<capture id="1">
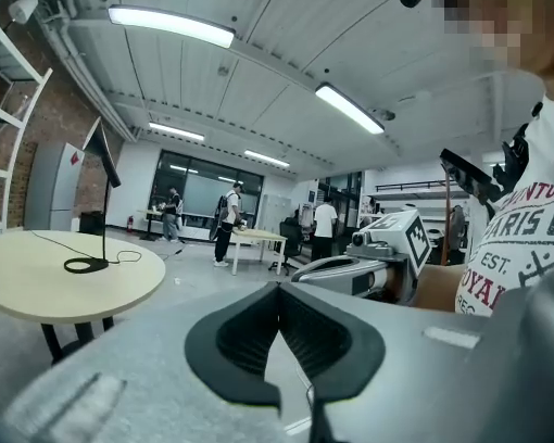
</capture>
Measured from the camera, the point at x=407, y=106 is 5.1 ft away.
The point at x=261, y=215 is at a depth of 17.2 ft.
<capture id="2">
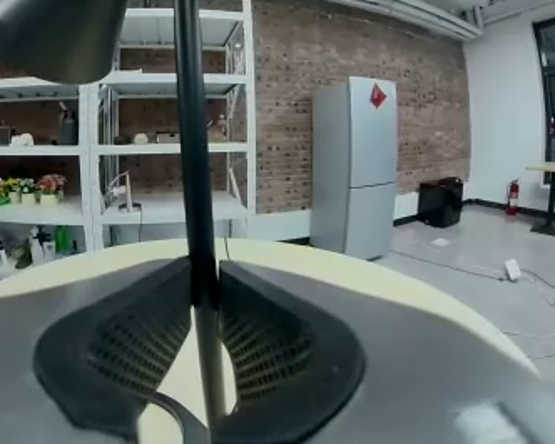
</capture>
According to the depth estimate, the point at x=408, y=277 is 2.1 ft from the camera.
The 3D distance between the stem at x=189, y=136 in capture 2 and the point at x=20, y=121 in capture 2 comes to 7.8 ft.
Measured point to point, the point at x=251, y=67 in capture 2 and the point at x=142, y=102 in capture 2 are 3.2 ft apart.
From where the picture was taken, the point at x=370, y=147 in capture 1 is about 9.5 ft away.
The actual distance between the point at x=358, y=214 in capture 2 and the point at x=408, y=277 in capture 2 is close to 4.7 ft.
